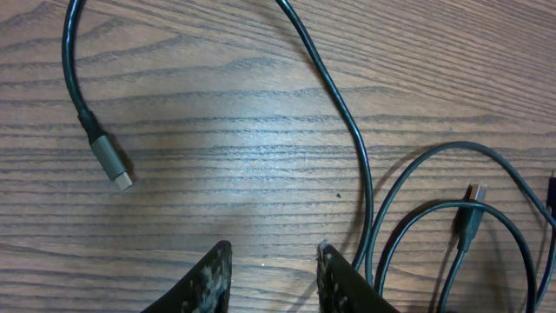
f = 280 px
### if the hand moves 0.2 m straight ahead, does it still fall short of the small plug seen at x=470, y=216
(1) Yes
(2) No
2

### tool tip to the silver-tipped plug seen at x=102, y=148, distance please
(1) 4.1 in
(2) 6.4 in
1

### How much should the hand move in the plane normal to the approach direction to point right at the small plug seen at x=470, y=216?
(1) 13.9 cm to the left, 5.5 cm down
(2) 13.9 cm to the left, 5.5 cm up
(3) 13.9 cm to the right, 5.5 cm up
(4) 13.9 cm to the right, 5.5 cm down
4

